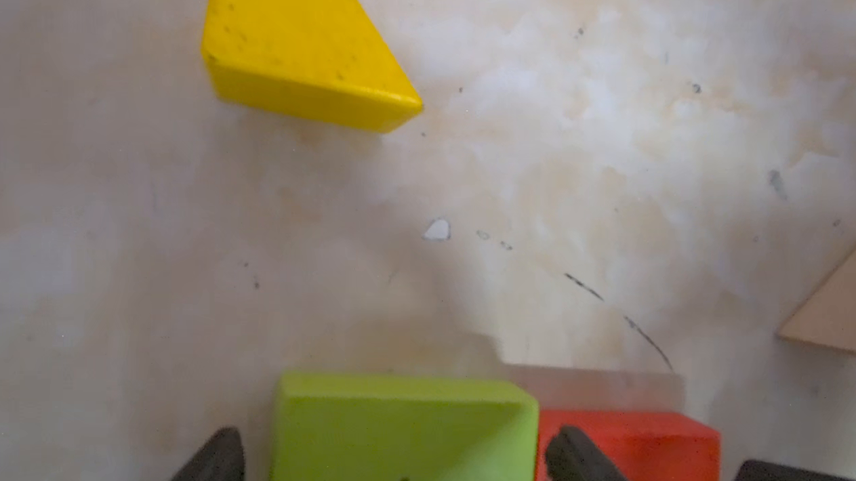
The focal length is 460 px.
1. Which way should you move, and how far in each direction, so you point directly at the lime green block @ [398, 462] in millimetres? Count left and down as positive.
-1, 3
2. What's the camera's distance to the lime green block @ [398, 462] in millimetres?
97
